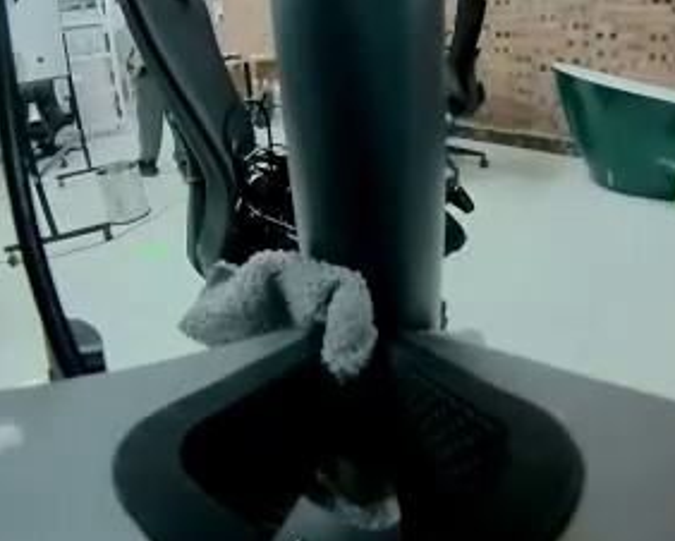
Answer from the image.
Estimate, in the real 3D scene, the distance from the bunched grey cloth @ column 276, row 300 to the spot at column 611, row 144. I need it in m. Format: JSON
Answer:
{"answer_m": 2.21}
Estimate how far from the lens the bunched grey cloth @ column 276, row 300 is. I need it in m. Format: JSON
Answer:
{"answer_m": 0.12}
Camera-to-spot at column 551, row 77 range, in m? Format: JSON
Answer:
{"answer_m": 2.04}
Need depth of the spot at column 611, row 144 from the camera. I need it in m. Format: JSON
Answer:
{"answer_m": 1.59}
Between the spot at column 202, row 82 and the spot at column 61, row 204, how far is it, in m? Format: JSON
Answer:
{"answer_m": 2.24}
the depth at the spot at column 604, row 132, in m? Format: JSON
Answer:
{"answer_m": 1.58}
